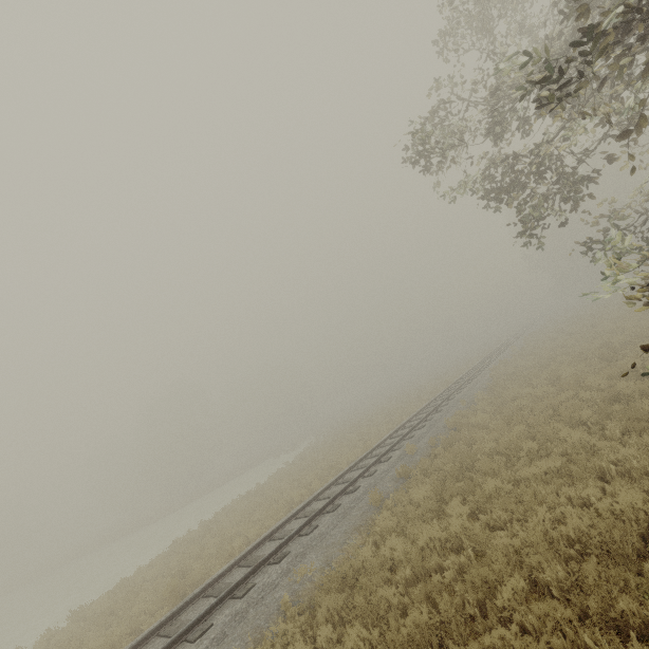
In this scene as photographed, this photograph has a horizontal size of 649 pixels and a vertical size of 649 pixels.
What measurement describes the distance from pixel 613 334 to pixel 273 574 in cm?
1977

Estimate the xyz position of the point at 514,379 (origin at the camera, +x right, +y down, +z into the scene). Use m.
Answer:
(10.31, 3.04, 18.25)

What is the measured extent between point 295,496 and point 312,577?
7.92m

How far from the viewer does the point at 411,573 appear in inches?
255

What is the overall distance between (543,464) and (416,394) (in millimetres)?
26962

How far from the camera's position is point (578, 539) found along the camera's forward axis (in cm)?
530

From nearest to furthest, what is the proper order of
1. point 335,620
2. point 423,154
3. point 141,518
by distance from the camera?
1. point 335,620
2. point 423,154
3. point 141,518

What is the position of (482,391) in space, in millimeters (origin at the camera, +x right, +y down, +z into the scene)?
(9084, 3889, 19322)

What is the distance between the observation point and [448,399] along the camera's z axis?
2077 cm

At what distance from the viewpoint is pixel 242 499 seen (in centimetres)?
2343

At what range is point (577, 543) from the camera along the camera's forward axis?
534 centimetres

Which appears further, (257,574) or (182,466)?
(182,466)

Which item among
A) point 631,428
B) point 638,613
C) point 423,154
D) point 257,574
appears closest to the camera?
point 638,613

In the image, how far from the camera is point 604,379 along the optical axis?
11.2m

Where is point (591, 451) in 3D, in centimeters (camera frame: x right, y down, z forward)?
(629, 302, 789)

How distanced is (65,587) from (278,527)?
3185 centimetres

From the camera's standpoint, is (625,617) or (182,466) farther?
(182,466)

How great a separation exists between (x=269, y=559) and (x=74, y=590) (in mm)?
28367

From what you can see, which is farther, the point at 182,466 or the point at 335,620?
the point at 182,466

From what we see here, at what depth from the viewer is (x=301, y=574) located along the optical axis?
805 centimetres

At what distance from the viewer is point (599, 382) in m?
11.3
